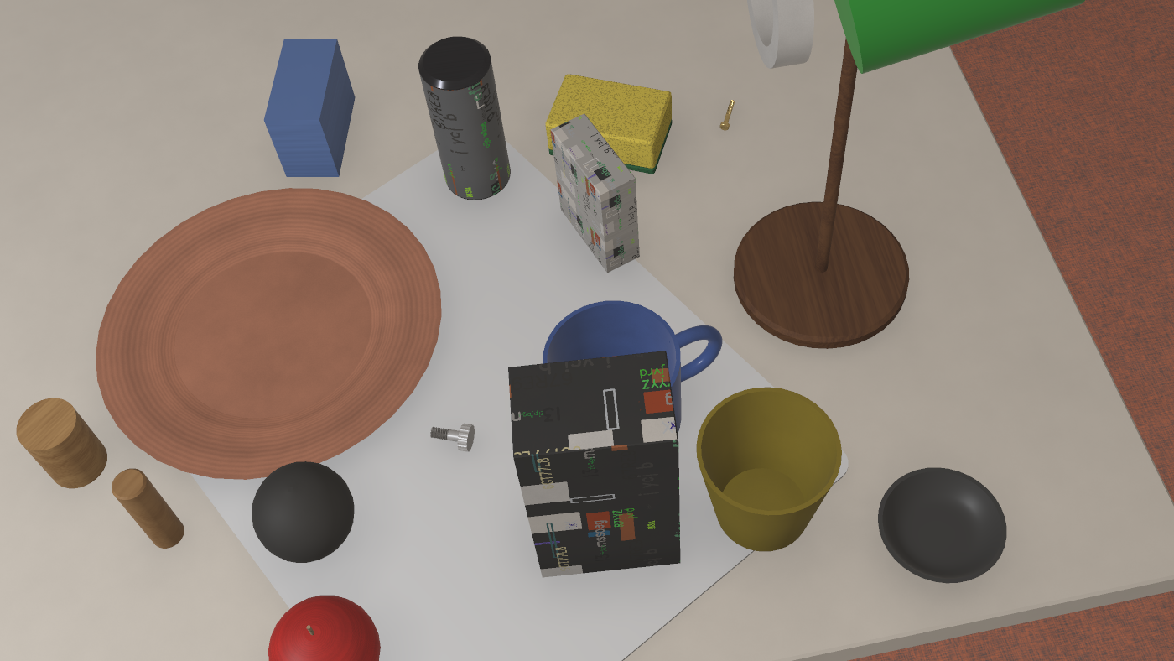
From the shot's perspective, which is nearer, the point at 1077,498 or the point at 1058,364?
the point at 1077,498

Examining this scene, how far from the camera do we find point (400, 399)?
36.81 inches

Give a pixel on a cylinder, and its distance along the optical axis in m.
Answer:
(61, 443), 0.888 m

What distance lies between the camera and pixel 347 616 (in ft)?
2.637

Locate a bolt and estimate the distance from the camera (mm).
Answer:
(456, 435), 918 mm

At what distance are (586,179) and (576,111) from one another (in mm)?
130

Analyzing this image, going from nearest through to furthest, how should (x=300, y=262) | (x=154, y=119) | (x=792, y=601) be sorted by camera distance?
1. (x=792, y=601)
2. (x=300, y=262)
3. (x=154, y=119)

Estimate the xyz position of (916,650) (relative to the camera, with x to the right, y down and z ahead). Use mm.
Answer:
(412, 400, 1642)

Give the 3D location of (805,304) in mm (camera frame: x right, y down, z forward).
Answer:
(160, -19, 961)

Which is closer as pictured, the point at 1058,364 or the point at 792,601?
the point at 792,601

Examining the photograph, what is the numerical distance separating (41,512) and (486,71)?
0.444 meters

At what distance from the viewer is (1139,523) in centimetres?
86.6

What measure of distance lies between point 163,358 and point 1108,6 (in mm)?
1822

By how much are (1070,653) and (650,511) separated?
1042 millimetres

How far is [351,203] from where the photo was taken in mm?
1037

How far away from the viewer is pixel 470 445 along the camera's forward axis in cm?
92.2

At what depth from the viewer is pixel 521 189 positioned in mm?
1053

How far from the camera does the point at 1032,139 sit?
6.817 feet

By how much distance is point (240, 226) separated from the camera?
1.037 metres
